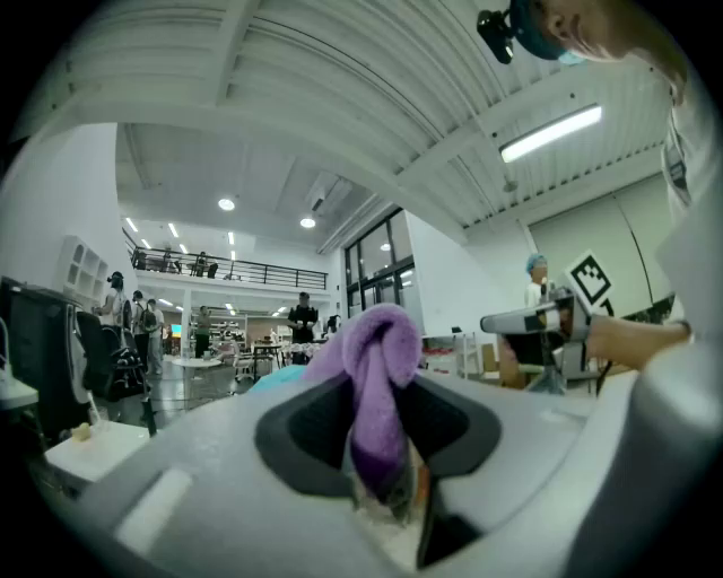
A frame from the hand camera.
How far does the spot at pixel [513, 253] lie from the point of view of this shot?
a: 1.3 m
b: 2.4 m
b
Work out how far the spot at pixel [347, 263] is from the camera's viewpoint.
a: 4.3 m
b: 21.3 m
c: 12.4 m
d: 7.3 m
d
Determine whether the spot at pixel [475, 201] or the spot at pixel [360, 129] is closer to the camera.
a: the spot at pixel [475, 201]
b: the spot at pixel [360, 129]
b
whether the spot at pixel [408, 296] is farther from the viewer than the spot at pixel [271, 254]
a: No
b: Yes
a
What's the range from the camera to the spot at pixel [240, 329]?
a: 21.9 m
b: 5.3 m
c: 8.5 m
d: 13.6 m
b
